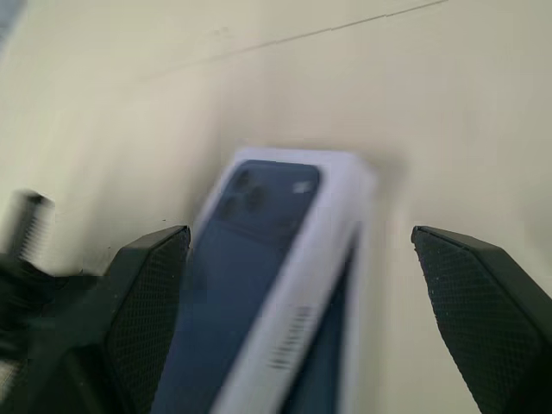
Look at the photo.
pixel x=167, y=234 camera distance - 3.5 inches
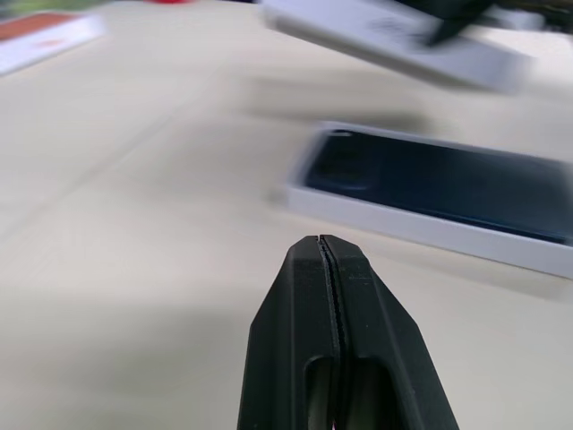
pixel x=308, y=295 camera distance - 2.7 inches
